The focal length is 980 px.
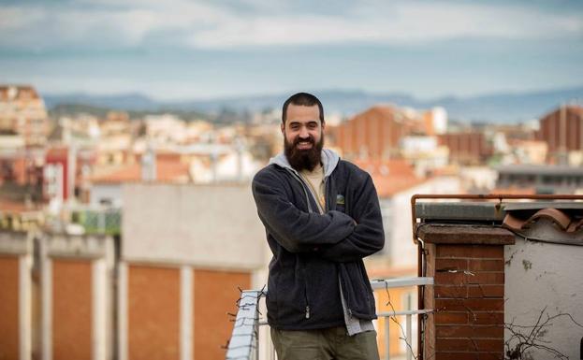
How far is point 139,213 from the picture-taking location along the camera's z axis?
2848cm

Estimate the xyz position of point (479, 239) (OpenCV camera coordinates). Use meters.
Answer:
(0.83, 0.27, 4.36)

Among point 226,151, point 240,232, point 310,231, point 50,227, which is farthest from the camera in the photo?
point 226,151

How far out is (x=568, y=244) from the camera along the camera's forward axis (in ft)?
14.7

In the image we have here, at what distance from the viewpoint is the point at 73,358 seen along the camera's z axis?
29.5 meters

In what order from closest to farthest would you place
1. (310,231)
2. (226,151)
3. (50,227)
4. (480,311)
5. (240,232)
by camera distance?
(310,231) < (480,311) < (240,232) < (50,227) < (226,151)

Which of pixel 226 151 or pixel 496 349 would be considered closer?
pixel 496 349

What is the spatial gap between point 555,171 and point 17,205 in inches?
1062

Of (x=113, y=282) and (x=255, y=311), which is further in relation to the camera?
(x=113, y=282)

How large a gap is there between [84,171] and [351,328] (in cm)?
5730

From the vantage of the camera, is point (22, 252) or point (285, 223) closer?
point (285, 223)

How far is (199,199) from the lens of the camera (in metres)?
27.5

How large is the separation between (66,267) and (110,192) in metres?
22.7

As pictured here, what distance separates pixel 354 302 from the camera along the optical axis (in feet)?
12.0

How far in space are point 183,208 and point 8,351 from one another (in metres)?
8.11

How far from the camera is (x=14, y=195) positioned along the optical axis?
57.2 m

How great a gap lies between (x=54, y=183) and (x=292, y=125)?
53.8 metres

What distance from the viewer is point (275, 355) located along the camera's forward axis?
14.0 feet

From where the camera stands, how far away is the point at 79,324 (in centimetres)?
2958

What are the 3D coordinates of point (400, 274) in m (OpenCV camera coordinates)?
(3.48, 3.03, 31.52)

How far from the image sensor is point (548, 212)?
451 centimetres

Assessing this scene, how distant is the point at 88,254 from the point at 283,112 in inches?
1047

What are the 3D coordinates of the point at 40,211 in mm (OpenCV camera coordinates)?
(-11210, 1422, 43969)
